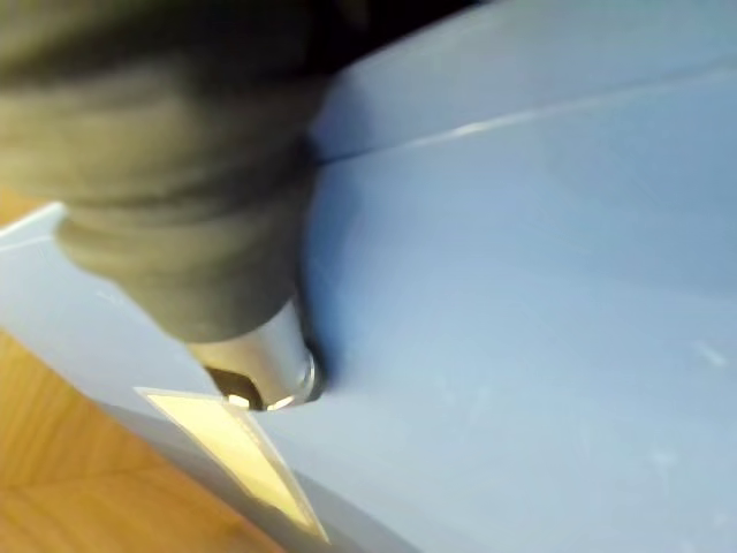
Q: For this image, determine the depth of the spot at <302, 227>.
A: Around 0.067 m.
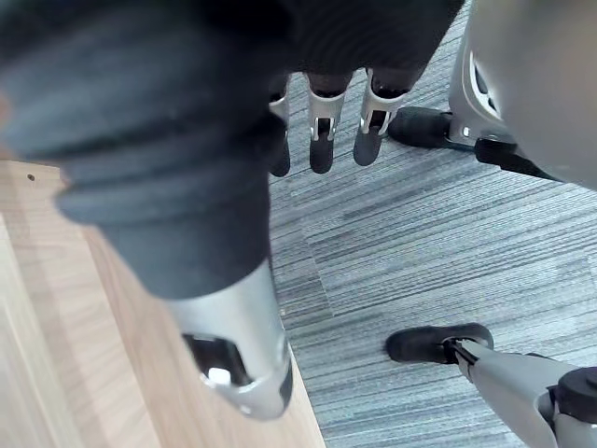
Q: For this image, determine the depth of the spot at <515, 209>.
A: Around 0.506 m.
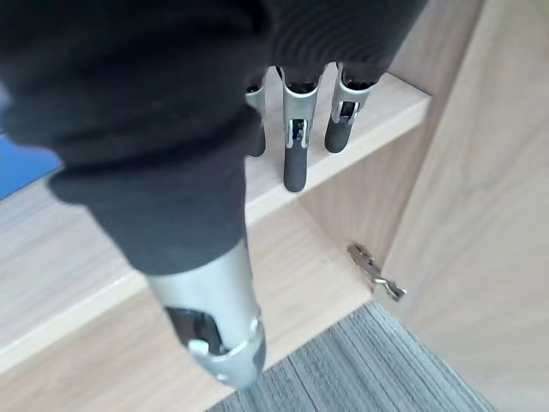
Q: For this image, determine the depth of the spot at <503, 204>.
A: Around 0.142 m.
